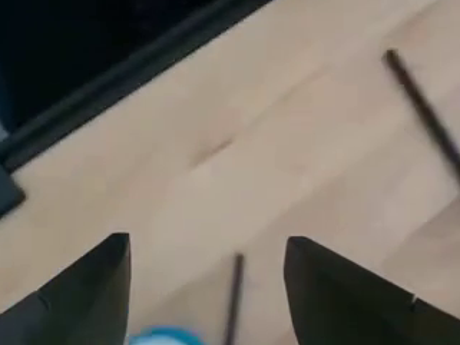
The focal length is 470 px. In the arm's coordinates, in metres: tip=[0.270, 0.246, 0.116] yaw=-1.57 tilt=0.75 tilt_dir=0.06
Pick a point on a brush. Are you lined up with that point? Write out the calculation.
Brush: pixel (230, 334)
Spot straight below the gripper: (206, 342)
Error right in the image ≈ 0.011 m
Error up in the image ≈ 0.003 m
Image right, in the arm's axes = (cos(yaw), sin(yaw)) = (cos(-1.57), sin(-1.57)) = (0.001, -1.000)
Image up, in the arm's axes = (-sin(yaw), cos(yaw)) = (1.000, 0.001)
Move = error right · image right + error up · image up = 0.011 · (0.001, -1.000) + 0.003 · (1.000, 0.001) = (0.003, -0.011) m
Goal = tip + move = (0.270, 0.246) + (0.003, -0.011) = (0.273, 0.235) m
Distance to move = √(0.003² + (-0.011)²) = 0.011 m
Lined up (within 0.02 m)? 0.011 < 0.02, so yes
